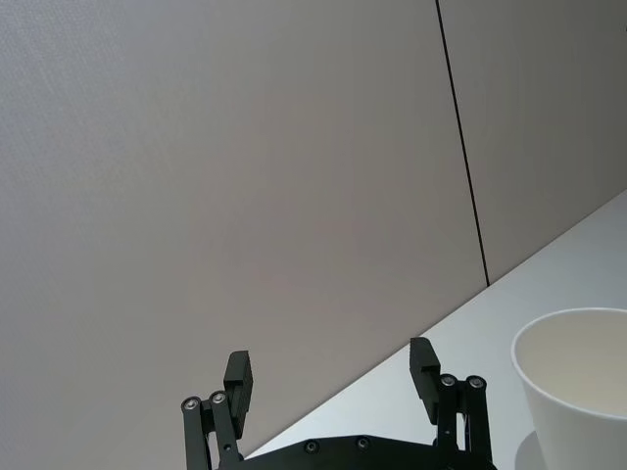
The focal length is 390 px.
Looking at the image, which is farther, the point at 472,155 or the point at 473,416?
the point at 472,155

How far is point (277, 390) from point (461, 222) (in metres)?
0.289

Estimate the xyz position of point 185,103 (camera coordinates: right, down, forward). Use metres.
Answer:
(-0.102, -0.099, 0.302)

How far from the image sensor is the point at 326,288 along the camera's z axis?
38.8cm

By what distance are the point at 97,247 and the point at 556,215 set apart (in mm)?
594

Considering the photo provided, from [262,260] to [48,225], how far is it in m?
0.165

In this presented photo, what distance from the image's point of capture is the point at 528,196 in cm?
53.0

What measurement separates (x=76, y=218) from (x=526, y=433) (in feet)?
1.252

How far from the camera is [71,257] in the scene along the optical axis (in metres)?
0.278

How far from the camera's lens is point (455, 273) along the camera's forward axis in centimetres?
47.7

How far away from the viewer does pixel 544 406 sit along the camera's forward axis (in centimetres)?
18.7

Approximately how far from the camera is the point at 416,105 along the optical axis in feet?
1.356

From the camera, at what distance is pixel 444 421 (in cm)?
14.1

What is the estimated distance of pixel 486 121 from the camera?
0.469m

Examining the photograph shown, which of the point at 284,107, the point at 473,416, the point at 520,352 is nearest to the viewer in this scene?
the point at 473,416

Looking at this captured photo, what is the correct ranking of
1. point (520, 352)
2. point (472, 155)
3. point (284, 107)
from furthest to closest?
point (472, 155) → point (284, 107) → point (520, 352)

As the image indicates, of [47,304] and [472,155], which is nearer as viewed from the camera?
[47,304]

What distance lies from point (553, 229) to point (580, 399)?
0.387m

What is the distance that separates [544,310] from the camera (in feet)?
1.440

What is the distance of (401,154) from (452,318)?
21.3 centimetres

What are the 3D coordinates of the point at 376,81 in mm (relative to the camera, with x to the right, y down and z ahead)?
(62, -148, 385)

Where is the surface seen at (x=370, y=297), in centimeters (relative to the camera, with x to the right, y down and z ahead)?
(6.0, 7.3, 41.7)
